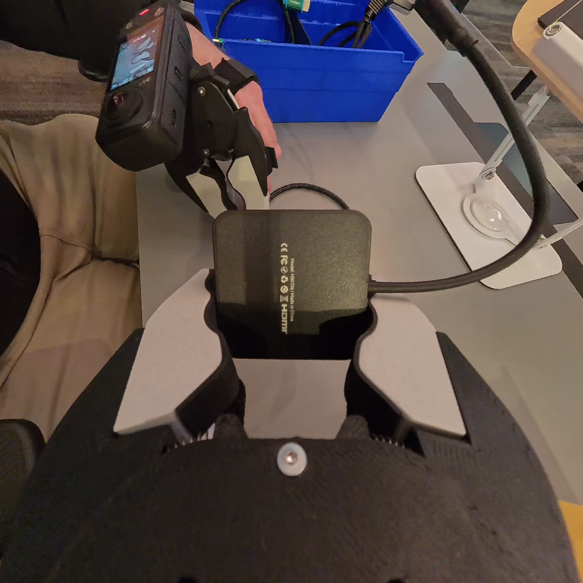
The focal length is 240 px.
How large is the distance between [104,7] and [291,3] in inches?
12.12

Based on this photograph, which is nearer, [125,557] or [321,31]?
[125,557]

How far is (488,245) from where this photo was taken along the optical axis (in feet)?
1.175

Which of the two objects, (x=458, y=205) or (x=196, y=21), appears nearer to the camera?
(x=196, y=21)

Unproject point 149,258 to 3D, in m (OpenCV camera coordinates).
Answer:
(-0.155, -0.036, 0.267)

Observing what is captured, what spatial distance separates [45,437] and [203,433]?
10.57 inches

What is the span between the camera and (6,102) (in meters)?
1.183

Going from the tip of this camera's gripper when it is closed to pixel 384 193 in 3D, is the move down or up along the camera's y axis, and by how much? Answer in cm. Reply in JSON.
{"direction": "up", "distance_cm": 13.8}

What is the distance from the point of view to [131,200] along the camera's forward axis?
1.128 feet

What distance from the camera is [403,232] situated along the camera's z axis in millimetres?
346

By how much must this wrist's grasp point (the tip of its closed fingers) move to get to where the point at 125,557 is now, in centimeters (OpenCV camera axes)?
(-2.6, 5.1, -10.6)

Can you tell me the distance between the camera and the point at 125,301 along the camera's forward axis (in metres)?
0.282

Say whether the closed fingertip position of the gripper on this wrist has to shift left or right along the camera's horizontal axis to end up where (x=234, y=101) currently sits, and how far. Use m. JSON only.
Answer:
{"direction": "left", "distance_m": 0.046}

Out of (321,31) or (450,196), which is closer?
(450,196)

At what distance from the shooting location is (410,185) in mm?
388

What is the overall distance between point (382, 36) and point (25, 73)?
190.8cm

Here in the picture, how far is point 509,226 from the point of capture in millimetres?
375

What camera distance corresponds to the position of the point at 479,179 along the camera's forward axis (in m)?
0.403

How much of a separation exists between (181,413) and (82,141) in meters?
0.423

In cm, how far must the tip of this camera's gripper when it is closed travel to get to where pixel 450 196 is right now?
37.8

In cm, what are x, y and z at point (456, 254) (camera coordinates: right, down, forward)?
(23.4, -5.2, 34.6)

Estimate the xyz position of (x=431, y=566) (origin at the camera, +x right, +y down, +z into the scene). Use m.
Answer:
(0.022, 0.042, 0.038)

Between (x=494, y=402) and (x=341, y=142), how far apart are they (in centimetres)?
43.5

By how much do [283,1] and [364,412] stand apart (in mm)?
574

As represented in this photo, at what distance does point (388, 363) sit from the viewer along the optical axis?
0.075 m

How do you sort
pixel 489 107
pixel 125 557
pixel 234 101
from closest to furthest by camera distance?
pixel 125 557 < pixel 234 101 < pixel 489 107

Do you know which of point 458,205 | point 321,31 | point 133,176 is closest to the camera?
point 133,176
